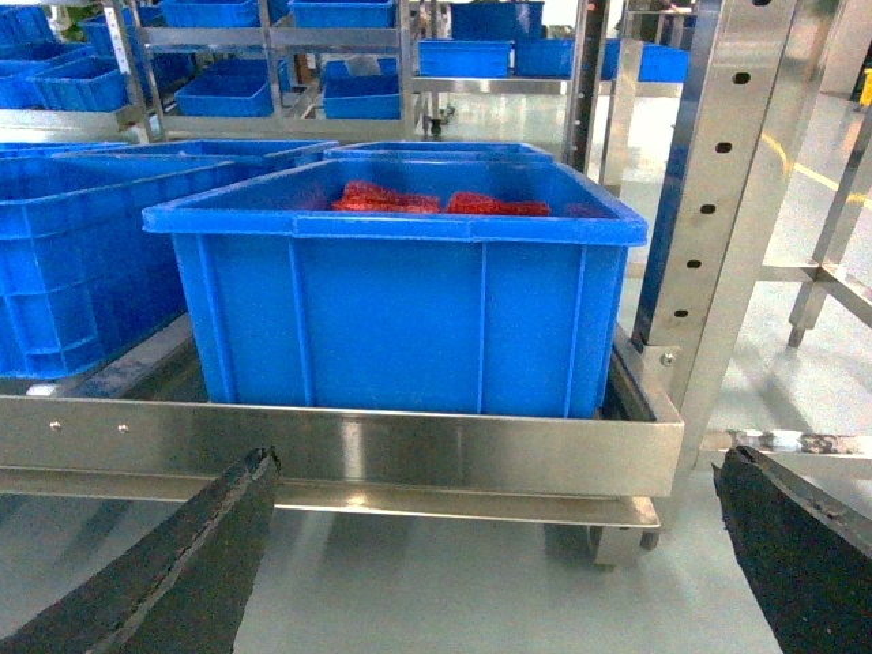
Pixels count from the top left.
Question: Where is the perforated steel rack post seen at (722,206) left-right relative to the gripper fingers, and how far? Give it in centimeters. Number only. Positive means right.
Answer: 21.8

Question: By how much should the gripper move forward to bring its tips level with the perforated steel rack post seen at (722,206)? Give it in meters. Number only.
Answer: 0.376

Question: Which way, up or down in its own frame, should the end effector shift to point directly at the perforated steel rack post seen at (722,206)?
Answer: down

